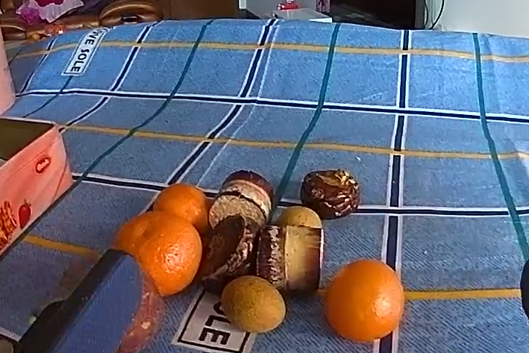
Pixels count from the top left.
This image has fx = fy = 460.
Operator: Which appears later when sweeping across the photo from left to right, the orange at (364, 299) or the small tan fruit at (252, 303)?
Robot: The orange
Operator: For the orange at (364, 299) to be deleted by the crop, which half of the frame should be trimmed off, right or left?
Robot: Right
